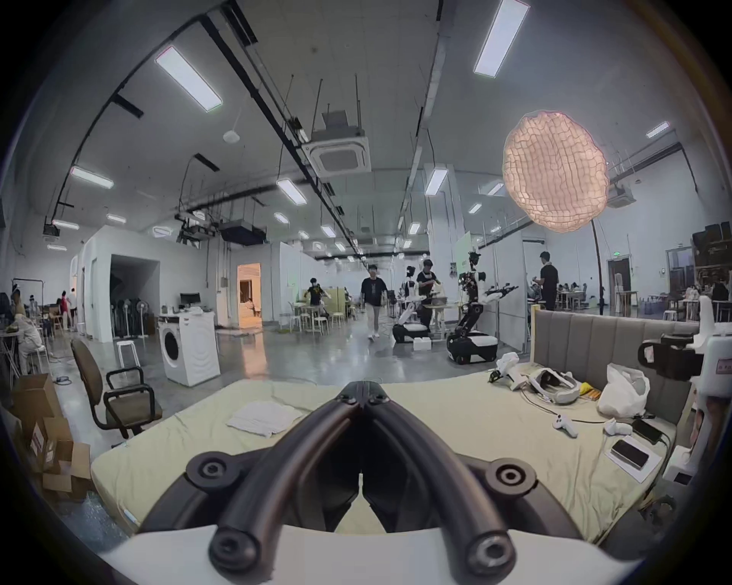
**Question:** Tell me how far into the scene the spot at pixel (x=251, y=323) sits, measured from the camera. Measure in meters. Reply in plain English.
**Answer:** The depth of the spot at pixel (x=251, y=323) is 7.07 m.

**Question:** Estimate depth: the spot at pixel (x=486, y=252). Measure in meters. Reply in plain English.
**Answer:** By my estimate, the spot at pixel (x=486, y=252) is 3.73 m from the camera.

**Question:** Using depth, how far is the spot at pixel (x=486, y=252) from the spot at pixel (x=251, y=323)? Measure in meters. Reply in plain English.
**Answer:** The distance from the spot at pixel (x=486, y=252) to the spot at pixel (x=251, y=323) is 7.51 m.

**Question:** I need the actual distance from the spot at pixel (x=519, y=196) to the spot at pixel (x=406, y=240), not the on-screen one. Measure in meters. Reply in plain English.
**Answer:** The real-world distance between the spot at pixel (x=519, y=196) and the spot at pixel (x=406, y=240) is approximately 6.96 m.

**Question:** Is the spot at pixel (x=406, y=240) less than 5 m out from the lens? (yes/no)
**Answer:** No

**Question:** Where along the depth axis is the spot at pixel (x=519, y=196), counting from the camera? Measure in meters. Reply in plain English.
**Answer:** By my estimate, the spot at pixel (x=519, y=196) is 1.26 m from the camera.

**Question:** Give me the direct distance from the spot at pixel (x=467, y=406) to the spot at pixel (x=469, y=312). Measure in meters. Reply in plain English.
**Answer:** Measured in 3D, the distance from the spot at pixel (x=467, y=406) to the spot at pixel (x=469, y=312) is 2.25 m.

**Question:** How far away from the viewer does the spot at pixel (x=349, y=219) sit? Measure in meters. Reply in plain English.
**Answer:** From the lens, the spot at pixel (x=349, y=219) is about 8.90 m away.

